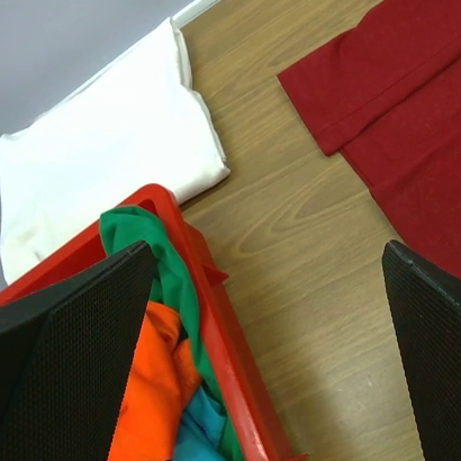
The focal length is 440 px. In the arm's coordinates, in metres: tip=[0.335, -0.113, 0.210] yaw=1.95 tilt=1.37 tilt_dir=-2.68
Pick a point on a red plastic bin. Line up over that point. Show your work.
Red plastic bin: at (260, 430)
Where the gripper would land: (386, 338)
Gap right in the picture: about -0.061 m
Gap up in the picture: about -0.056 m
Picture right, in the arm's axes = (cos(yaw), sin(yaw)) = (cos(1.95), sin(1.95)) = (-0.370, 0.929)
Picture up, in the arm's axes = (-sin(yaw), cos(yaw)) = (-0.929, -0.370)
Move = gap right * picture right + gap up * picture up = -0.061 * (-0.370, 0.929) + (-0.056) * (-0.929, -0.370) = (0.075, -0.036) m
Goal = tip + move = (0.335, -0.113) + (0.075, -0.036) = (0.410, -0.149) m
Distance to move = sqrt(0.075^2 + (-0.036)^2) = 0.083 m
Already lined up (within 0.02 m)? 0.083 >= 0.02, so no
